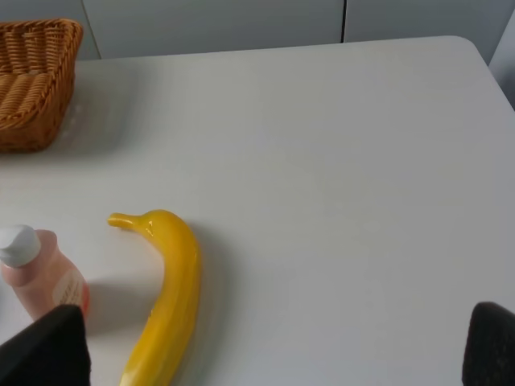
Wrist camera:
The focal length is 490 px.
If the banana and the bottle at (45, 281) are sorted by x with reverse=False, which ends up last, the bottle at (45, 281) or the banana? Answer: The banana.
Between the banana and the image centre, which has the larger pixel x-coordinate, the centre or the object? Answer: The centre.
